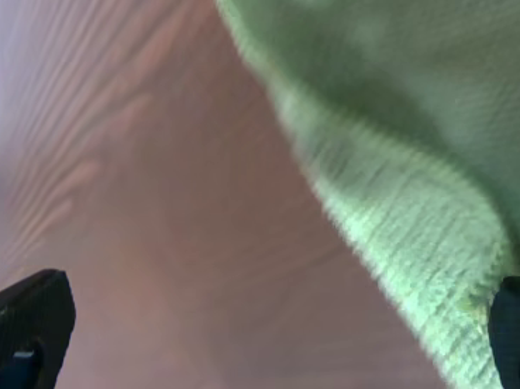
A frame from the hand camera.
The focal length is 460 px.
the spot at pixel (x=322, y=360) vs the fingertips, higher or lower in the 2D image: Lower.
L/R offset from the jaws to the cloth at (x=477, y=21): Right by 46mm.
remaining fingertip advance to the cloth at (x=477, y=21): 35mm.
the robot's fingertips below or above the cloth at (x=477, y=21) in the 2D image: Below.
